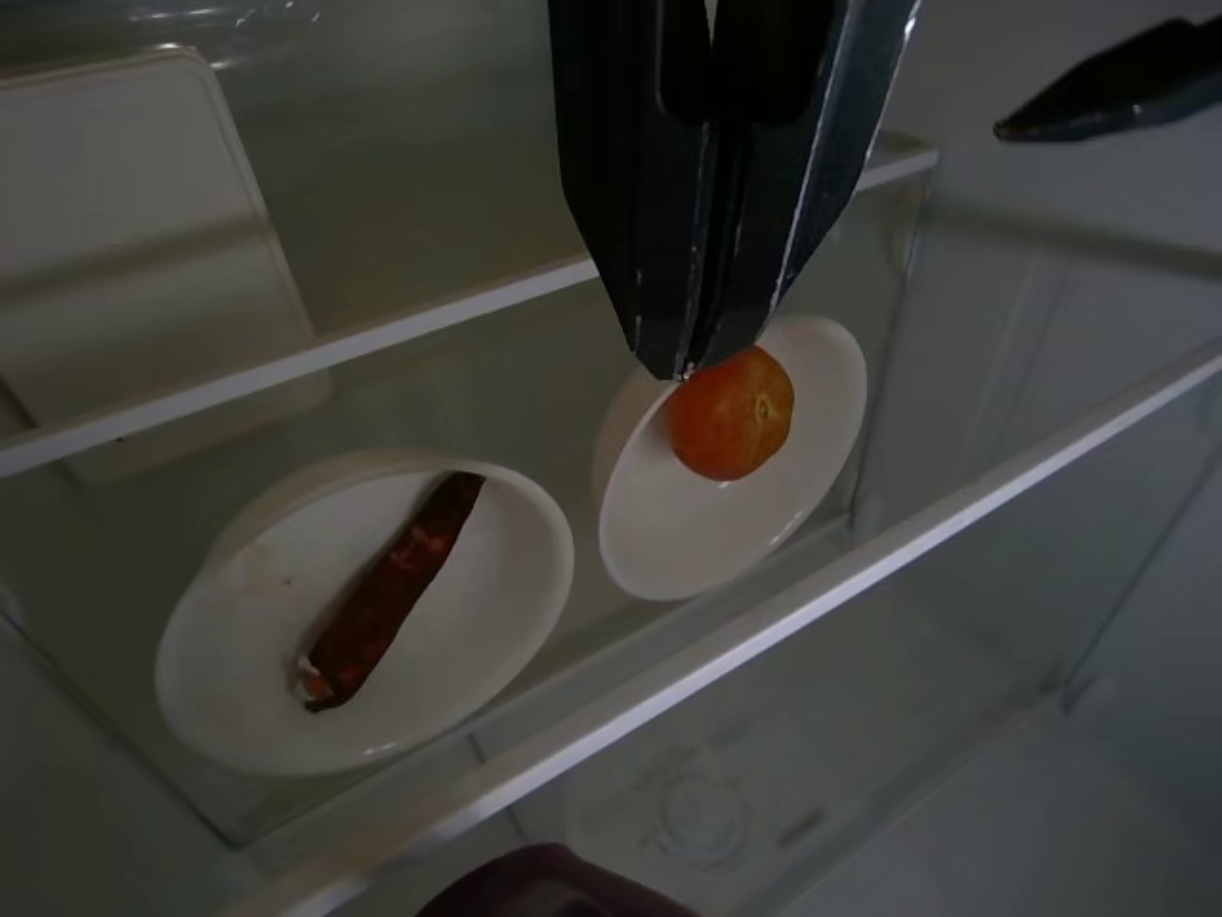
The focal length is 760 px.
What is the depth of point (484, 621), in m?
0.344
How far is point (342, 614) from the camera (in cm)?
31.1
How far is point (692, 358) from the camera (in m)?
0.094
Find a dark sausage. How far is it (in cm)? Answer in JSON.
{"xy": [386, 583], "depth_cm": 30.8}
